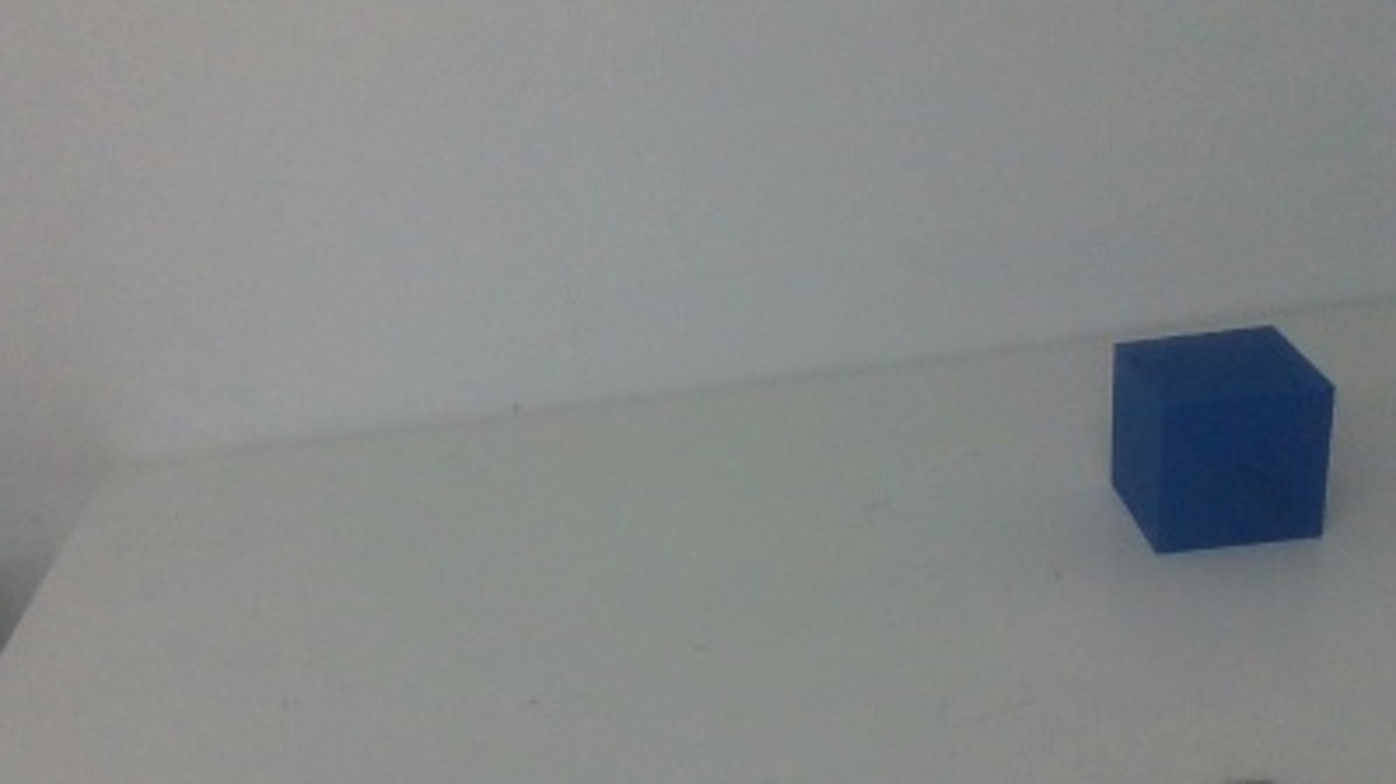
Operator: Verify: width of the blue cube > 2 inches?
Robot: Yes.
Operator: What's the depth to the blue cube in inches? Digits only.
Robot: 18.7
